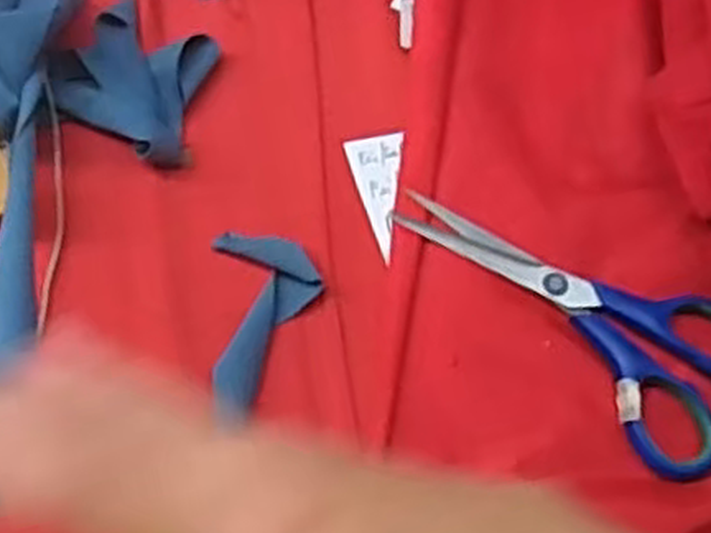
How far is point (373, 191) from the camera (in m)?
0.50
